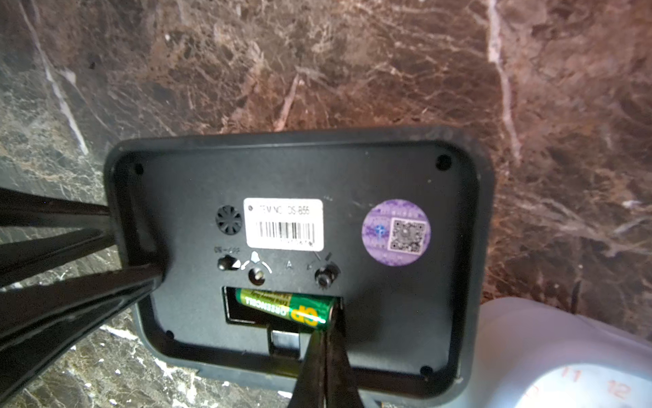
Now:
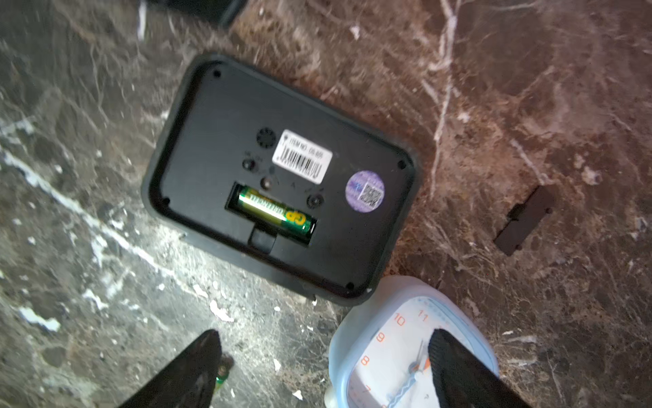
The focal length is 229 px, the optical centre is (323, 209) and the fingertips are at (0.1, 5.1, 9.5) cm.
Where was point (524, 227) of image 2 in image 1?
out of view
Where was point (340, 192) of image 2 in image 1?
[358, 248]
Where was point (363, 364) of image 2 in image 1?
out of view
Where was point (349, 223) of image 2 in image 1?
[390, 287]
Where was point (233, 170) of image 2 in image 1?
[214, 277]
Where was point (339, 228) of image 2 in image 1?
[378, 299]
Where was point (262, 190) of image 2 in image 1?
[256, 287]
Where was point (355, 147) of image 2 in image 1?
[352, 172]
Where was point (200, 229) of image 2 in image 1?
[213, 358]
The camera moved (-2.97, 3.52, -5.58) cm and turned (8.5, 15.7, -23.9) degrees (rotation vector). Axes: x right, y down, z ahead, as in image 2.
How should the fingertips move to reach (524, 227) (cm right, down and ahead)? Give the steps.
Same point in image 1: out of view, so can't triangulate
Depth ≈ 17.7 cm
Right of the camera ≈ 15.7 cm
Down from the camera ≈ 1.2 cm
From the fingertips = (right, down, depth) - fingertips = (15.7, 1.2, 17.7) - (0.1, 5.1, 9.5) = (15.6, -3.9, 8.2) cm
Between the fingers? no
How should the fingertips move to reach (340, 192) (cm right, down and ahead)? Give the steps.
Same point in image 1: (358, 248)
Lens distortion: small
Without the rotation = (358, 248) rotated by (-8.5, -15.7, 23.9) degrees = (270, 282)
Disparity in y = 282 - 192 = 90 px
Pixels from centre = 282 - 209 = 73 px
Depth = (focal length · move down - pixels from centre · move ahead) / disparity = (229 · 3.52 - 73 · (-5.58)) / 90 = (806.08 - (-407.34)) / 90 = 1213.42 / 90 = 13.5 cm
Right of the camera = (x - centre x) · depth / focal length = (340 - 323) · 13.5 / 229 = 1.0 cm
Down from the camera = (y - centre y) · depth / focal length = (192 - 209) · 13.5 / 229 = -1.0 cm
From the fingertips = (right, down, depth) - fingertips = (1.0, -1.0, 13.5) - (0.1, 5.1, 9.5) = (0.9, -6.1, 4.0) cm
Between the fingers? no
